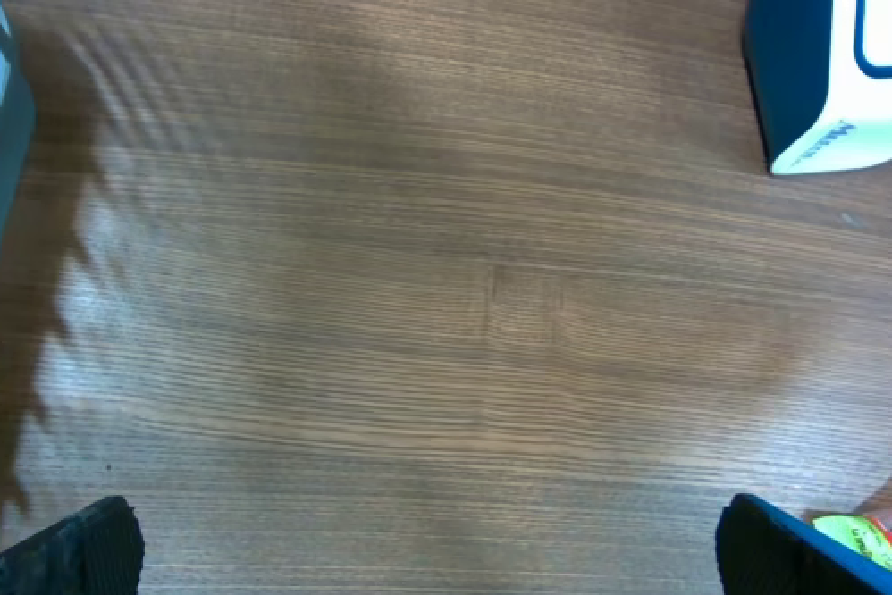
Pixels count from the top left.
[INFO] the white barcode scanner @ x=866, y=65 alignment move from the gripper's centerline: Right: 8 inches, then up: 2 inches
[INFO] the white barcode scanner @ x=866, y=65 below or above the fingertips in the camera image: Above
